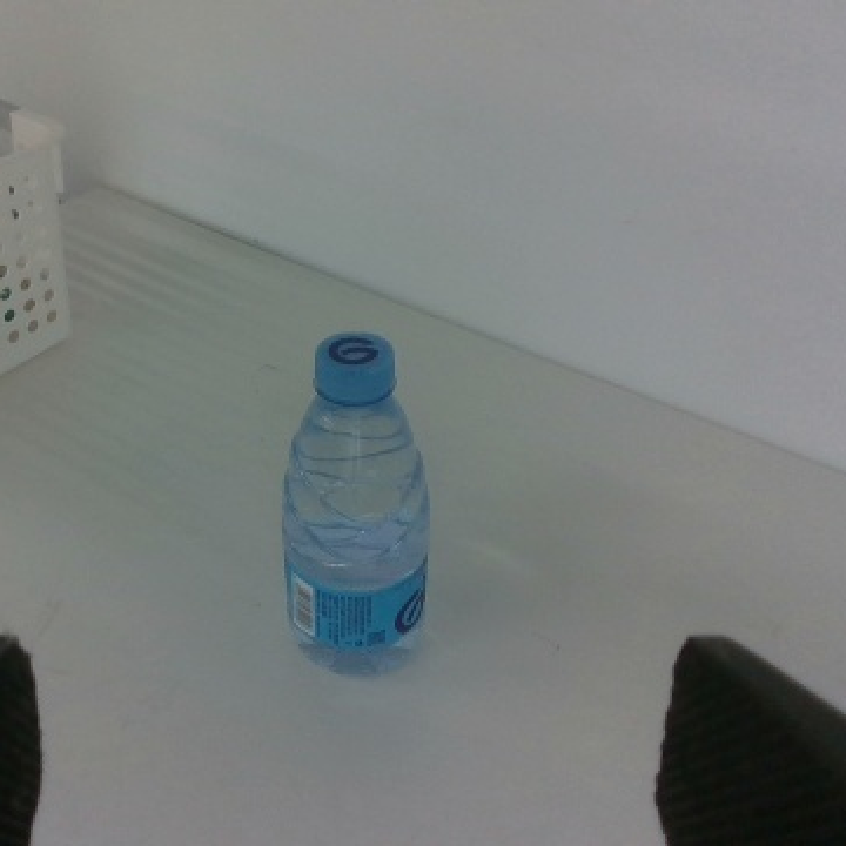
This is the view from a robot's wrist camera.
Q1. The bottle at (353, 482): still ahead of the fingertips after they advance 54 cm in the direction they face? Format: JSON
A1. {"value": false}

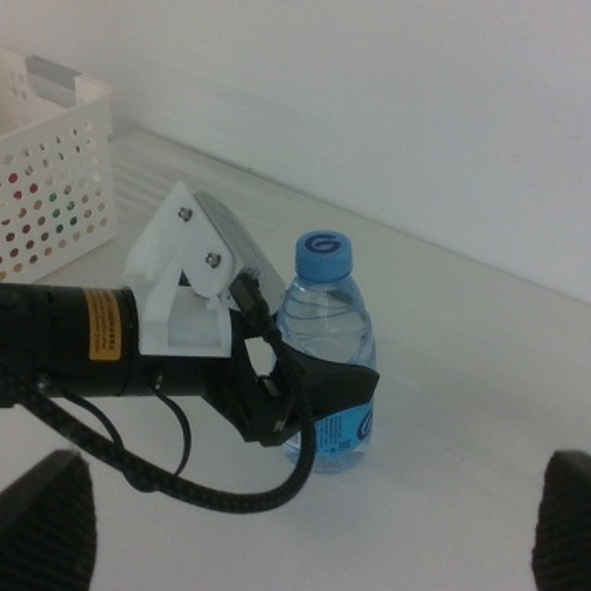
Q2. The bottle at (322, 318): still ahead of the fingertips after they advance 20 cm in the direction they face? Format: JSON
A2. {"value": true}

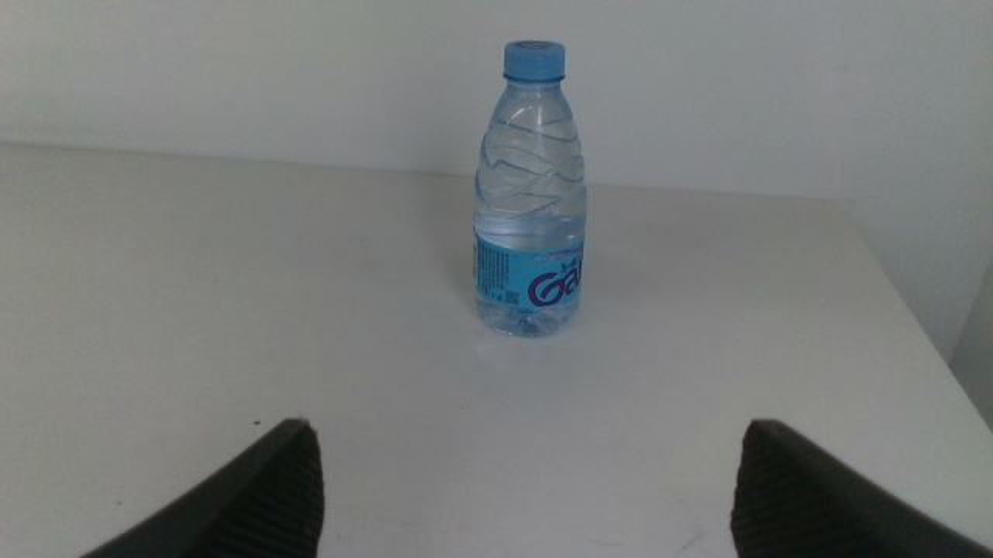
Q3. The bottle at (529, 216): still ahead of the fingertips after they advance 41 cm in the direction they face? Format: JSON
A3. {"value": false}

